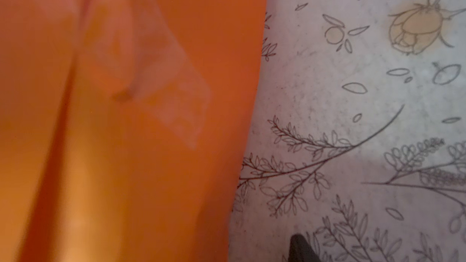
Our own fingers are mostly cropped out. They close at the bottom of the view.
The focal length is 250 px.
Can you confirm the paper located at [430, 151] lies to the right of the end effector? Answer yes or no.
yes
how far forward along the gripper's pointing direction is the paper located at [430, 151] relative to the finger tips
0.5 inches
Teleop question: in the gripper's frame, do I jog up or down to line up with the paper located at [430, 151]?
up
